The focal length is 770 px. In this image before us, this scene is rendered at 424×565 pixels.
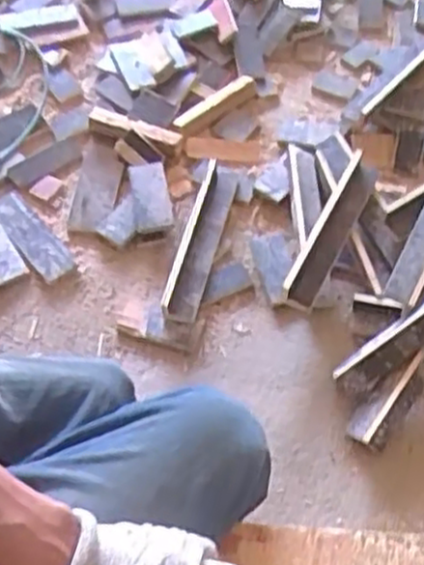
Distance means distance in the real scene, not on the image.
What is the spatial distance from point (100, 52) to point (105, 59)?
1.38 inches

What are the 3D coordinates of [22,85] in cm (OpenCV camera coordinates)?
(-45.4, -47.3, 195.7)

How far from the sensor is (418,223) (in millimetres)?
1484

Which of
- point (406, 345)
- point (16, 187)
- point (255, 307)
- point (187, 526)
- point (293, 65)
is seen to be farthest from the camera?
point (293, 65)

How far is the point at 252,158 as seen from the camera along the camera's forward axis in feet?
5.860

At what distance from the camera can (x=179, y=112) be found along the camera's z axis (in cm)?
182.0

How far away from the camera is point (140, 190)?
167.0cm

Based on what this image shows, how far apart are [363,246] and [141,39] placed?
0.802 meters

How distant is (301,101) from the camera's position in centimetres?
188.0

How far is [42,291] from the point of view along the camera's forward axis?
159.2 centimetres

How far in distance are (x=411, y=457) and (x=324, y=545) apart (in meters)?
0.787

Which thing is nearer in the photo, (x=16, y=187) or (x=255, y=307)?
(x=255, y=307)

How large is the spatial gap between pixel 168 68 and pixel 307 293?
0.742 m

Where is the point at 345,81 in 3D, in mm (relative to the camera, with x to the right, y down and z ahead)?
(326, -487, 1900)

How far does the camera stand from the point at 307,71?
6.392 feet

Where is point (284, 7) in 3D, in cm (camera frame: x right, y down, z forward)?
(18.4, -68.8, 198.7)

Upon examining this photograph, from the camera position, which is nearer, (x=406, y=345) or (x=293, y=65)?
(x=406, y=345)

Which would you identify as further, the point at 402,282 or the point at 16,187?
the point at 16,187

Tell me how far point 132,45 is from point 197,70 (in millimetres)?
165

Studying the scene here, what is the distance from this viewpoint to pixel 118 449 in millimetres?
609

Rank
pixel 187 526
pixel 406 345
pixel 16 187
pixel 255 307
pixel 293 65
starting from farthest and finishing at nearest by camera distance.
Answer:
1. pixel 293 65
2. pixel 16 187
3. pixel 255 307
4. pixel 406 345
5. pixel 187 526

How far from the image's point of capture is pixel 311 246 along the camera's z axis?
1557 mm

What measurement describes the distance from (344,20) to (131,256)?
861 millimetres
